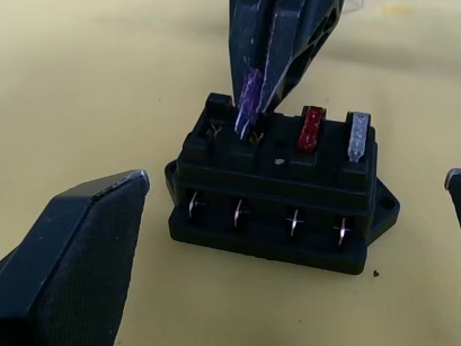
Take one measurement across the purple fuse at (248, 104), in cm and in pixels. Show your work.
Real span: about 2.1 cm
Edge pixels: (244, 137), (254, 66)
Span in the image = sqrt((254 - 244)^2 + (137 - 66)^2) = 72 px
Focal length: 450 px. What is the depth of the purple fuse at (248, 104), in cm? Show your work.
Depth = focal length * real span / span in the image = 450 * 2.1 / 72 = 13.1 cm
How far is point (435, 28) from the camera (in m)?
0.262
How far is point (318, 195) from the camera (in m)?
0.132
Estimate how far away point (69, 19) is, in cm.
27.4
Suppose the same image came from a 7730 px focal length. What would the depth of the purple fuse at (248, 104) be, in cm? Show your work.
Depth = focal length * real span / span in the image = 7730 * 2.1 / 72 = 225.5 cm
